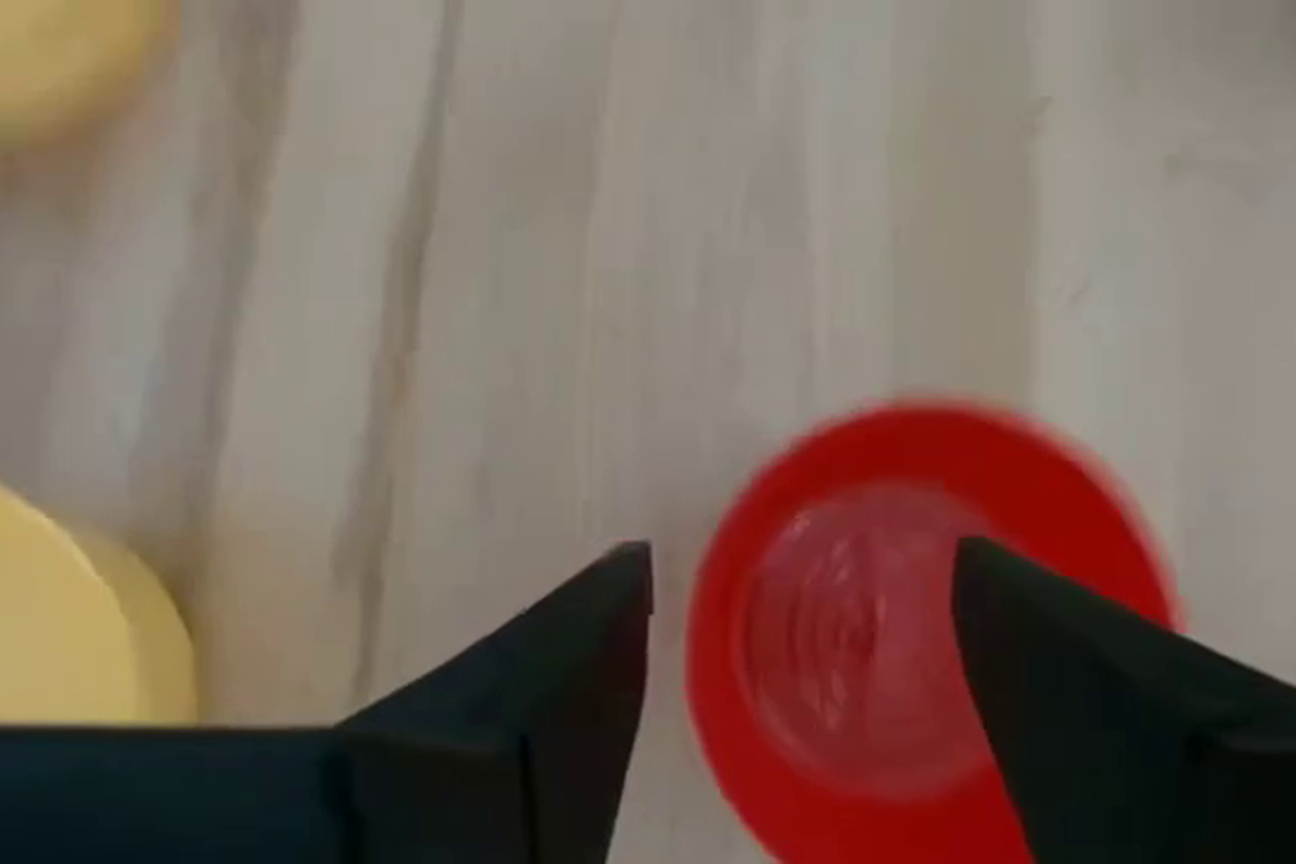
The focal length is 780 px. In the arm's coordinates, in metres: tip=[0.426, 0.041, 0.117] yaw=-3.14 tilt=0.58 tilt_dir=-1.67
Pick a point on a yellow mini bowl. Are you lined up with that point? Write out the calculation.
Yellow mini bowl: pixel (70, 644)
Spot straight below the gripper: (733, 587)
Offset right in the image: about -0.170 m
Offset up in the image: about -0.015 m
Image right, in the arm's axes = (cos(yaw), sin(yaw)) = (cos(-3.14), sin(-3.14)) = (-1.000, -0.002)
Image up, in the arm's axes = (-sin(yaw), cos(yaw)) = (0.002, -1.000)
Move = offset right * image right + offset up * image up = -0.170 * (-1.000, -0.002) + (-0.015) * (0.002, -1.000) = (0.170, 0.015) m
Target = tip + move = (0.426, 0.041) + (0.170, 0.015) = (0.596, 0.056) m
Length of the move = sqrt(0.170^2 + 0.015^2) = 0.171 m
Lined up (within 0.02 m)? 0.171 >= 0.02, so no
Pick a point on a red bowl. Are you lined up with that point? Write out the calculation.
Red bowl: pixel (954, 452)
Spot straight below the gripper: (733, 587)
Offset right in the image: about 0.059 m
Offset up in the image: about 0.036 m
Image right, in the arm's axes = (cos(yaw), sin(yaw)) = (cos(-3.14), sin(-3.14)) = (-1.000, -0.002)
Image up, in the arm's axes = (-sin(yaw), cos(yaw)) = (0.002, -1.000)
Move = offset right * image right + offset up * image up = 0.059 * (-1.000, -0.002) + 0.036 * (0.002, -1.000) = (-0.059, -0.036) m
Target = tip + move = (0.426, 0.041) + (-0.059, -0.036) = (0.367, 0.005) m
Length of the move = sqrt((-0.059)^2 + (-0.036)^2) = 0.069 m
Lined up (within 0.02 m)? 0.069 >= 0.02, so no
